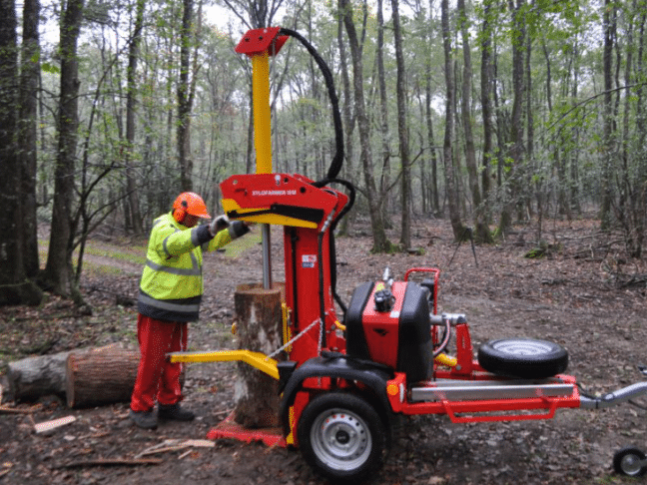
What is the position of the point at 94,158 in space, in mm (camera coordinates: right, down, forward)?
(-4439, -1638, 9919)

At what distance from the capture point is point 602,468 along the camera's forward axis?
359 cm

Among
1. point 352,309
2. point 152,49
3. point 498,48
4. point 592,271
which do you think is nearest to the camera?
point 352,309

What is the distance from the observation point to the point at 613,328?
725 centimetres

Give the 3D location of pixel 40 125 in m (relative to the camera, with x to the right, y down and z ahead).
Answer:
(-5.31, -2.20, 9.64)

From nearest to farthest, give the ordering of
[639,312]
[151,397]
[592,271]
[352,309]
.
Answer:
[352,309] < [151,397] < [639,312] < [592,271]

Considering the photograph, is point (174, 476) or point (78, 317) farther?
point (78, 317)

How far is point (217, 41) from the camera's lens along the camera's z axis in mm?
30724

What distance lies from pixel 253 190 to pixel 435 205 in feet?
112

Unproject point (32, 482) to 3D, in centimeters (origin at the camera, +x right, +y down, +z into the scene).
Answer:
(-217, 180, 384)

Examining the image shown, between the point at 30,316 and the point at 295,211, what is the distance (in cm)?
615

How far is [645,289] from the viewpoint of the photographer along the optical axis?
9267 millimetres

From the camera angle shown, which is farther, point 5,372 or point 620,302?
point 620,302

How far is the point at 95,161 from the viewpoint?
32.8ft

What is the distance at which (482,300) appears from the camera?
9.45 metres

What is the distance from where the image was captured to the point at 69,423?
4.77m

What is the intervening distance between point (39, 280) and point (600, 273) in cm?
1142

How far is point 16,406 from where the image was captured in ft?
16.7

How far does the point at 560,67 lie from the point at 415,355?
34021mm

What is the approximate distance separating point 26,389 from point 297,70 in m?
36.8

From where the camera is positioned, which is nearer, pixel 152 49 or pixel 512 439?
pixel 512 439

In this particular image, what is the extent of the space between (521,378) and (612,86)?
73.1ft

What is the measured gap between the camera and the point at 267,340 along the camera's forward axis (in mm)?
4330
